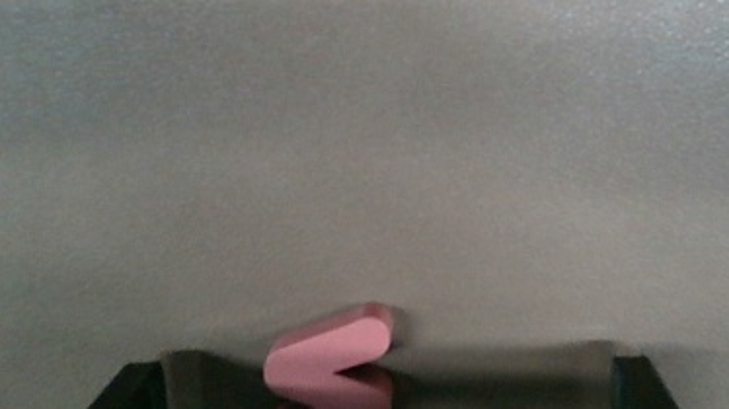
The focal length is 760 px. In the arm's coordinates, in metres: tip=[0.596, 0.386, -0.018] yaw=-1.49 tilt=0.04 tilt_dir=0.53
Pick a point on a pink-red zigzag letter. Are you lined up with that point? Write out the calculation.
Pink-red zigzag letter: pixel (330, 374)
Where the gripper would land: (391, 369)
Gap right in the image ≈ -0.010 m
Gap up in the image ≈ 0.008 m
Image right, in the arm's axes = (cos(yaw), sin(yaw)) = (cos(-1.49), sin(-1.49)) = (0.081, -0.997)
Image up, in the arm's axes = (-sin(yaw), cos(yaw)) = (0.997, 0.081)
Move = gap right × image right + gap up × image up = -0.010 × (0.081, -0.997) + 0.008 × (0.997, 0.081) = (0.007, 0.011) m
Goal = tip + move = (0.596, 0.386) + (0.007, 0.011) = (0.603, 0.397) m
Length of the move = √(0.007² + 0.011²) = 0.013 m
Lined up (within 0.02 m)? 0.013 < 0.02, so yes
